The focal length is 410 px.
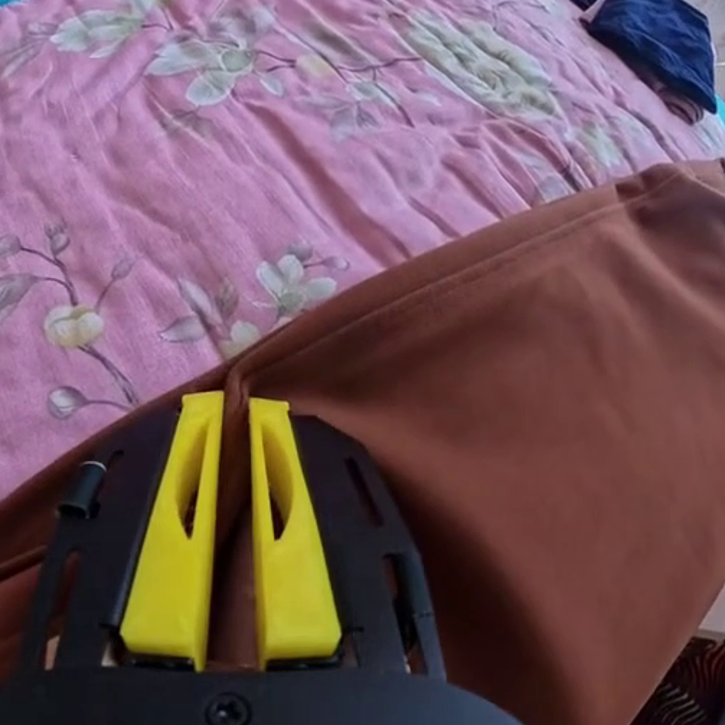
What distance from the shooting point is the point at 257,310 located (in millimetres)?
195

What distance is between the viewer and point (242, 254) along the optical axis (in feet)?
0.671

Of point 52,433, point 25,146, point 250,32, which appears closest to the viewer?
point 52,433

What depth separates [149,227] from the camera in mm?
196

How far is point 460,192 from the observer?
0.902 ft

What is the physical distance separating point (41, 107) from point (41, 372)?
0.743ft

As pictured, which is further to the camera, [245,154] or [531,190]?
[531,190]

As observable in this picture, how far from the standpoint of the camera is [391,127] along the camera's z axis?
285mm

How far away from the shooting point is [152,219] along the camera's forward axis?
19.8 cm

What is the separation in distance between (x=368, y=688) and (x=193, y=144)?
0.279m

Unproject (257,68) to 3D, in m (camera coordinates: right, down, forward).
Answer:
(-0.067, -0.236, 0.272)

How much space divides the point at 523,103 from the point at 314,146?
0.239 m

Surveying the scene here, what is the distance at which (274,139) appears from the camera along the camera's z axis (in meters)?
0.246

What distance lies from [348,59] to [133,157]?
0.217m

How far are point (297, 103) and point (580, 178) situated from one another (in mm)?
244

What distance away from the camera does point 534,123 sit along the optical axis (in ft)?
1.103

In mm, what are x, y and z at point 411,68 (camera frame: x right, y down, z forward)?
(62, -267, 327)

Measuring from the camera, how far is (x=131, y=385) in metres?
0.163

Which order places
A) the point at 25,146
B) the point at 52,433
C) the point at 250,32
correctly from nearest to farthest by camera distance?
the point at 52,433
the point at 25,146
the point at 250,32

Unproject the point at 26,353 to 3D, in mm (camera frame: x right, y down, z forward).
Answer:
(-160, -7, 151)

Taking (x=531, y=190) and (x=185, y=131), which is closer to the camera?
(x=185, y=131)

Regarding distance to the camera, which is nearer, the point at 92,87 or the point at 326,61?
the point at 92,87

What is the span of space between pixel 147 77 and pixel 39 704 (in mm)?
362
